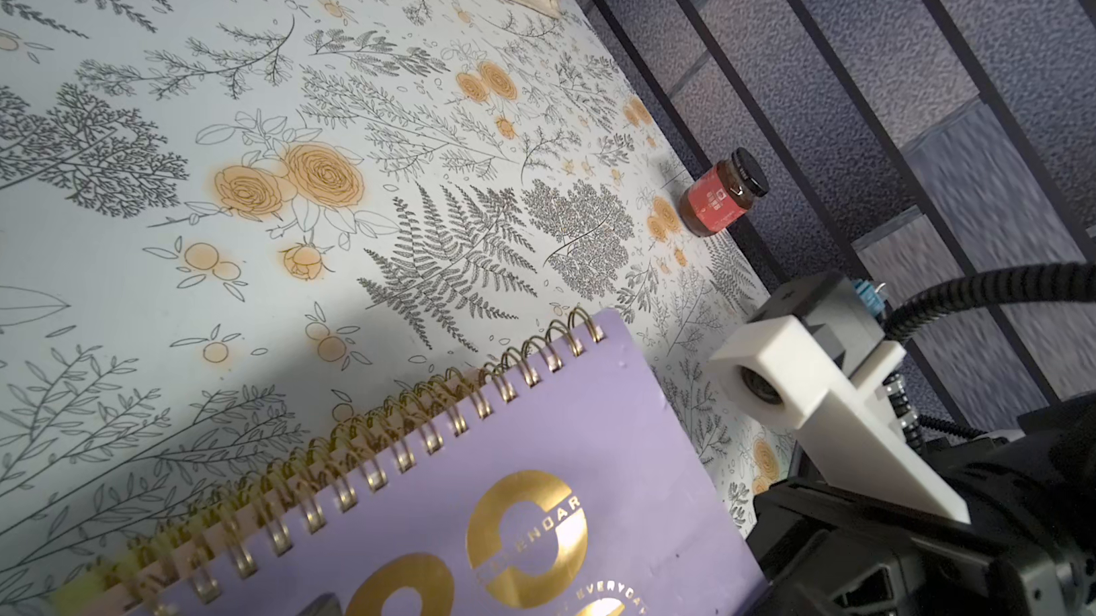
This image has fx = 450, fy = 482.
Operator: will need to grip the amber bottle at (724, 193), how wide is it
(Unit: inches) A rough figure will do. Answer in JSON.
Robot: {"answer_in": 2}
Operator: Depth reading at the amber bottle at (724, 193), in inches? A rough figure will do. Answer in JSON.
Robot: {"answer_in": 19}
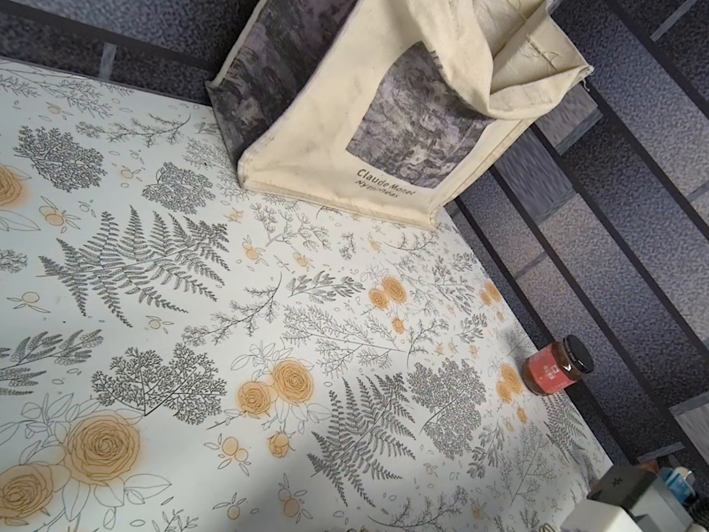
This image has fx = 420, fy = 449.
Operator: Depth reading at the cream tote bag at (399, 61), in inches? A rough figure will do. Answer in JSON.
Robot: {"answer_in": 17}
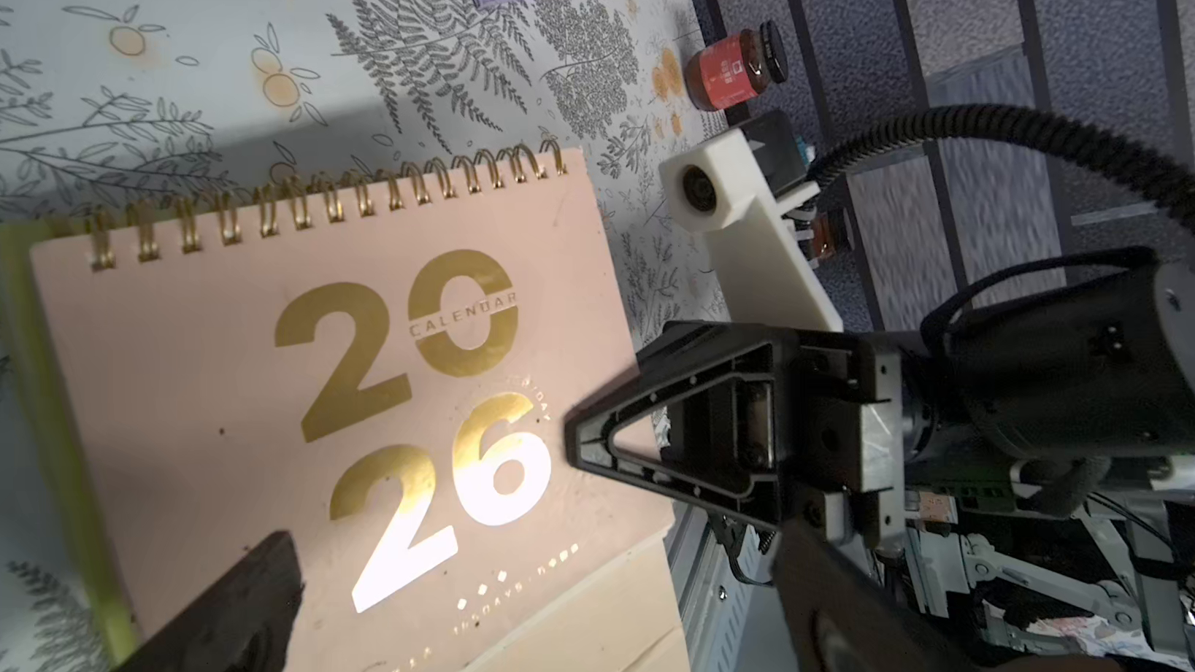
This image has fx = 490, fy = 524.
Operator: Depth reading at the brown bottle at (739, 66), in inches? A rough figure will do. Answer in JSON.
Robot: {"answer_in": 19}
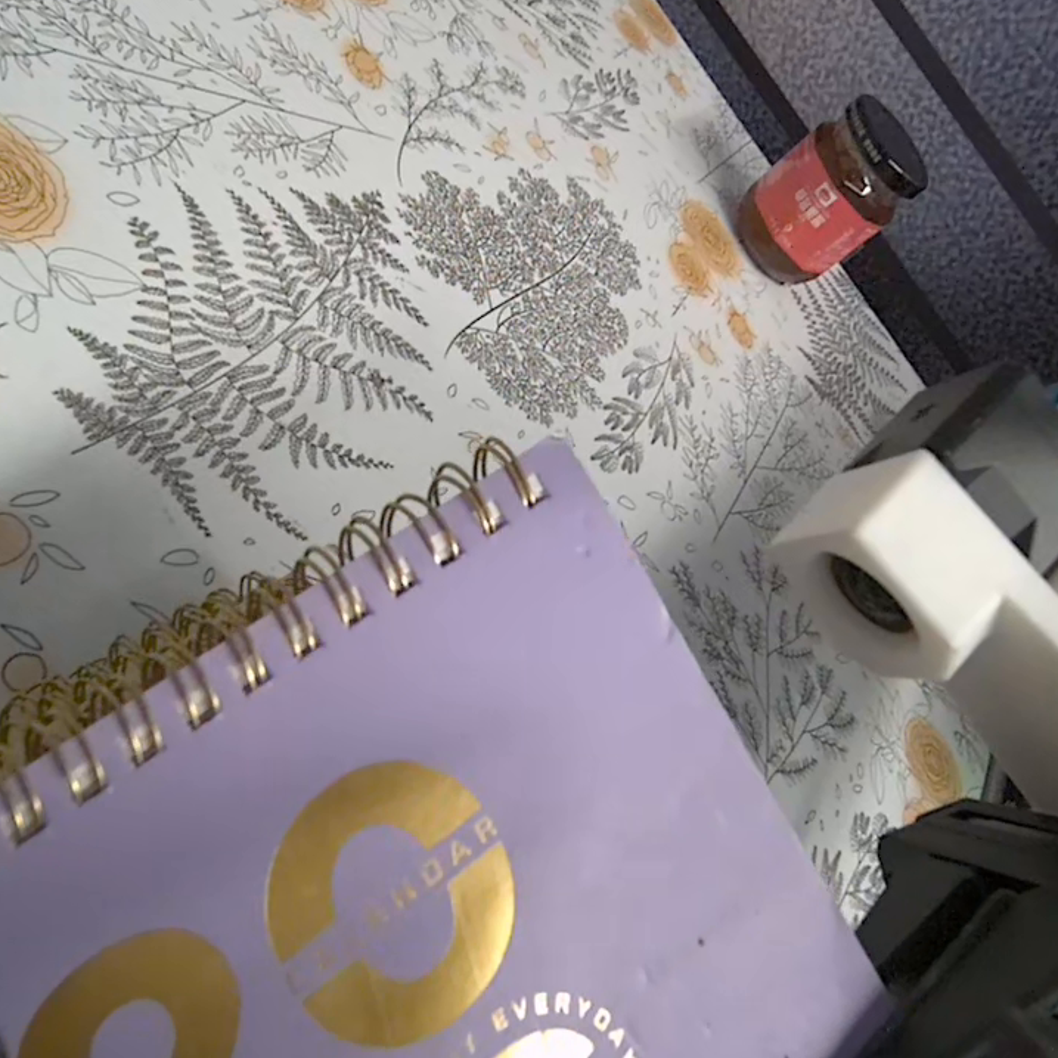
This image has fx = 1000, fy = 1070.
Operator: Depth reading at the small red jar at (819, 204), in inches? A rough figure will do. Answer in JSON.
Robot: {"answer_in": 20}
